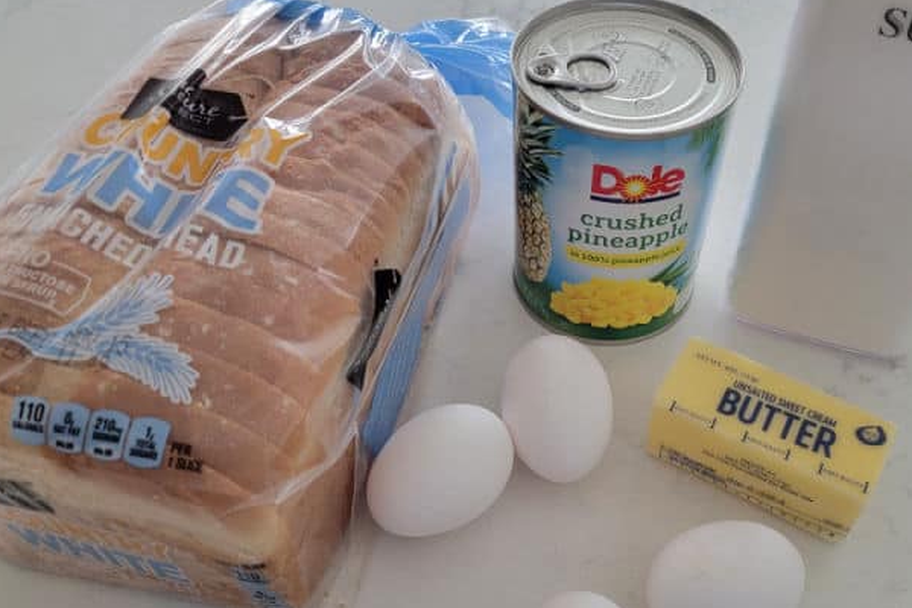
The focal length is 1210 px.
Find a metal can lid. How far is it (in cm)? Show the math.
Location: (627, 66)
Edge pixels: (514, 57), (742, 75)
Size in the image = √((742 - 514)² + (75 - 57)²) = 229 px
Physical size ≈ 8.6 cm
Depth = focal length · physical size / size in the image = 1210 · 8.6 / 229 = 45.4 cm
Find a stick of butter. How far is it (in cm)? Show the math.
Location: (769, 438)
Edge pixels: (657, 389), (870, 487)
Size in the image = √((870 - 657)² + (487 - 389)²) = 234 px
Physical size ≈ 8.7 cm
Depth = focal length · physical size / size in the image = 1210 · 8.7 / 234 = 45.0 cm
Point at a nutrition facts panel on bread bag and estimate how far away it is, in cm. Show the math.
Location: (90, 430)
Edge pixels: (11, 417), (166, 446)
Size in the image = √((166 - 11)² + (446 - 417)²) = 158 px
Physical size ≈ 5.0 cm
Depth = focal length · physical size / size in the image = 1210 · 5.0 / 158 = 38.3 cm
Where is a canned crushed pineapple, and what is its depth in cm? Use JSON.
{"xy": [617, 160], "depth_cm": 43.8}
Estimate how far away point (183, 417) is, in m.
0.384
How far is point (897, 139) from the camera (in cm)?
43.0
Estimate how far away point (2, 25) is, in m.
0.672
